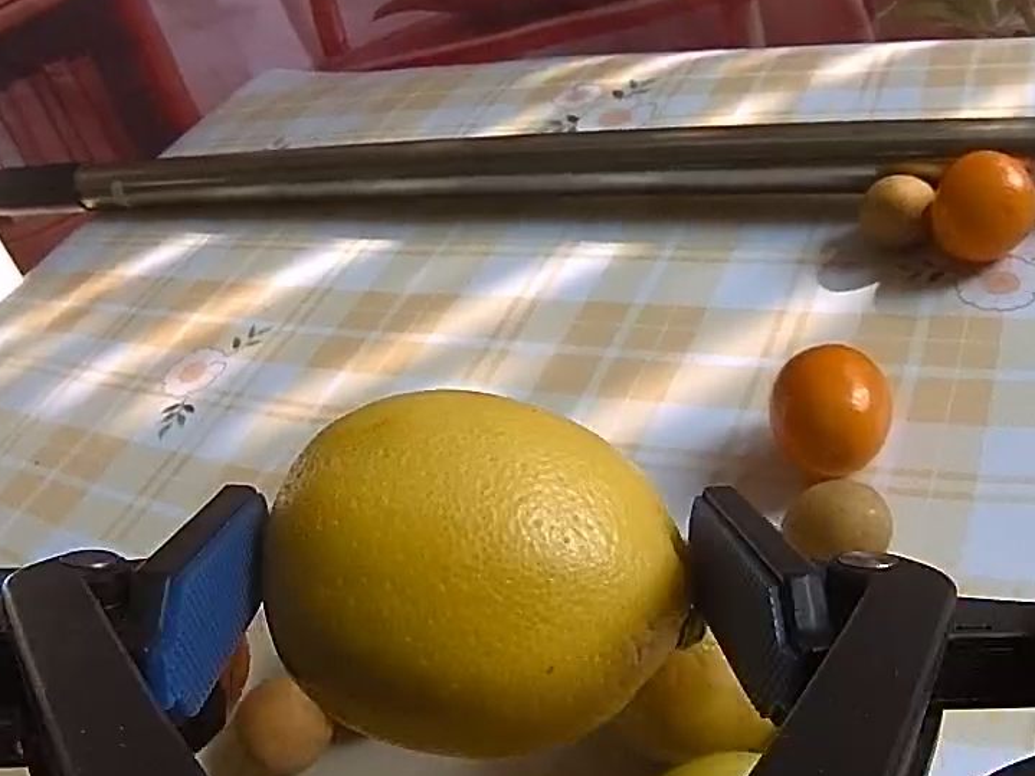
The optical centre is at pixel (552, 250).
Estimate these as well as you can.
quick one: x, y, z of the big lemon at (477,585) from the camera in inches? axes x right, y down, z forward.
(0.0, 1.4, 4.4)

